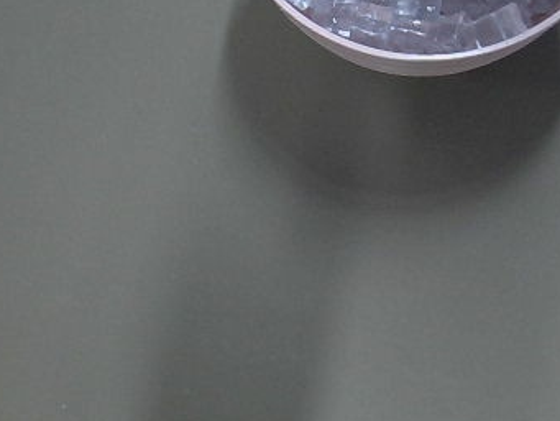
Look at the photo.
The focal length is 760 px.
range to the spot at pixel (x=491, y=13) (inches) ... 15
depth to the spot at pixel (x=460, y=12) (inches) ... 15
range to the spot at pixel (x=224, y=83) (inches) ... 18
